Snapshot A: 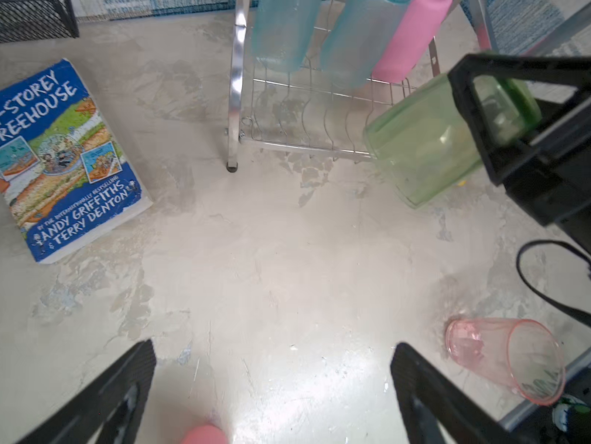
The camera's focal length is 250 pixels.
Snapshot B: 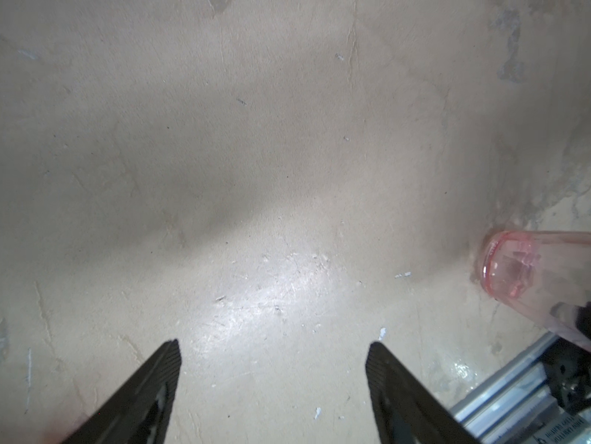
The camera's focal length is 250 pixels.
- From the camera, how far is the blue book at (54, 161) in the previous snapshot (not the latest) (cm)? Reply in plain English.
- Relative to the camera, the blue book at (54, 161) in the previous snapshot (not the latest) sits at a depth of 26.1 cm.
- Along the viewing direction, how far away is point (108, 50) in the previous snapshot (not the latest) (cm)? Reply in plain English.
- Seen from the camera, point (108, 50) in the previous snapshot (not the latest) lies at a depth of 33.3 cm.
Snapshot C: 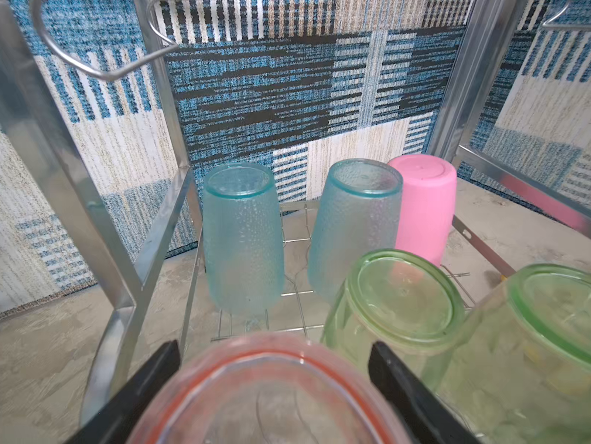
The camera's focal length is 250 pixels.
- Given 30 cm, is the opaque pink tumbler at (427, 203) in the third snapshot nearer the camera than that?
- yes
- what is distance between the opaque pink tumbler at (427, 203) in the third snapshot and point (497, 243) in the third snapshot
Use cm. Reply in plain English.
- A string stretched from the opaque pink tumbler at (427, 203) in the third snapshot to point (497, 243) in the third snapshot would measure 26.6 cm.
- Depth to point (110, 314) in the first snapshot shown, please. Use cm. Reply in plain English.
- The z-distance from the camera to point (110, 314) in the first snapshot shown is 27.1 cm.
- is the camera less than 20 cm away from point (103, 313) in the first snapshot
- no
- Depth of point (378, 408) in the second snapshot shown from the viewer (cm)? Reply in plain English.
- By my estimate, point (378, 408) in the second snapshot shown is 9.1 cm from the camera.
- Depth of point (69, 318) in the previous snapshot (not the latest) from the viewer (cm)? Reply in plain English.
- From where the picture was taken, point (69, 318) in the previous snapshot (not the latest) is about 14.3 cm away.
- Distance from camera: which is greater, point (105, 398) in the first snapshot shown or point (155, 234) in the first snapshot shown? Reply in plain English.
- Seen from the camera, of point (105, 398) in the first snapshot shown and point (155, 234) in the first snapshot shown the further one is point (155, 234) in the first snapshot shown.
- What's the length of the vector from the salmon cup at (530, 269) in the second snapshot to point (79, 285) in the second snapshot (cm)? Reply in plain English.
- The distance of the salmon cup at (530, 269) in the second snapshot from point (79, 285) in the second snapshot is about 32.7 cm.
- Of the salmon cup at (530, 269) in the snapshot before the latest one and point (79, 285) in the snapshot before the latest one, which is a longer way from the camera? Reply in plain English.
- Of the salmon cup at (530, 269) in the snapshot before the latest one and point (79, 285) in the snapshot before the latest one, the one with the larger depth is the salmon cup at (530, 269) in the snapshot before the latest one.
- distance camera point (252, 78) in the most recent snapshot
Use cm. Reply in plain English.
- The distance between the lens and point (252, 78) in the most recent snapshot is 32.7 cm.
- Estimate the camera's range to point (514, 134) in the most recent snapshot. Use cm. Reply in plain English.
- Looking through the camera, point (514, 134) in the most recent snapshot is about 51.0 cm away.
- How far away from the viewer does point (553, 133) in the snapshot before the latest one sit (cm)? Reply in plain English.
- The camera is separated from point (553, 133) in the snapshot before the latest one by 25.7 cm.
